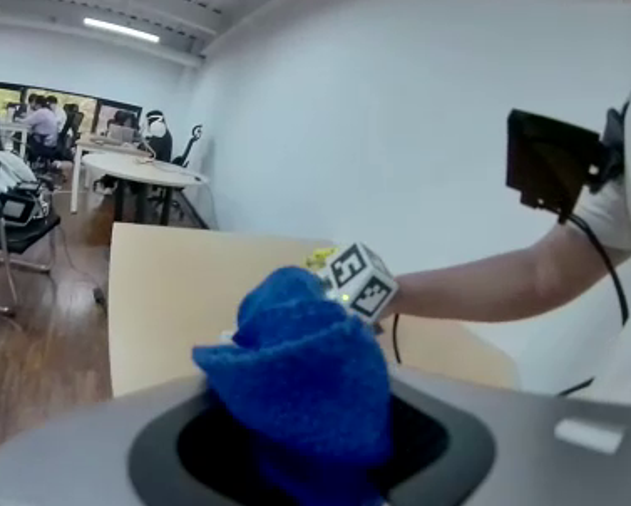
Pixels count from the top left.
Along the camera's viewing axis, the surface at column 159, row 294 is 44.6 cm out.
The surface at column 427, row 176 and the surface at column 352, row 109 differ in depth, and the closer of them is the surface at column 427, row 176.
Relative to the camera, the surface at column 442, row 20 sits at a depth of 79.5 cm.
